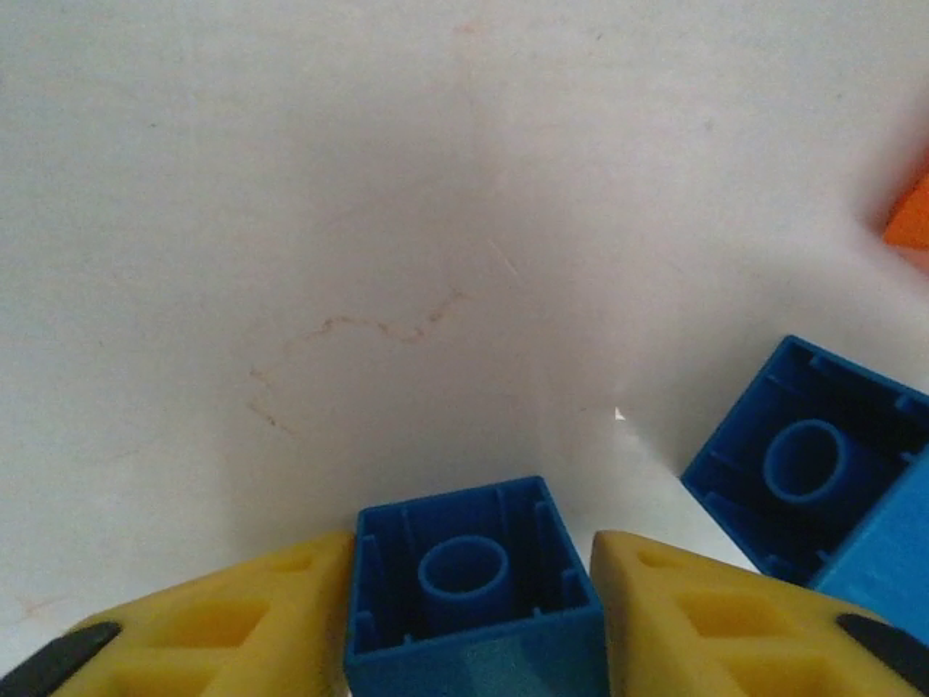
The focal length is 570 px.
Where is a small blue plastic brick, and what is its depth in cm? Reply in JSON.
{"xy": [475, 603], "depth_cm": 7.7}
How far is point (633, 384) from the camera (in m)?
0.094
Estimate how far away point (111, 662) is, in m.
0.057
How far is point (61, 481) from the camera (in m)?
0.088
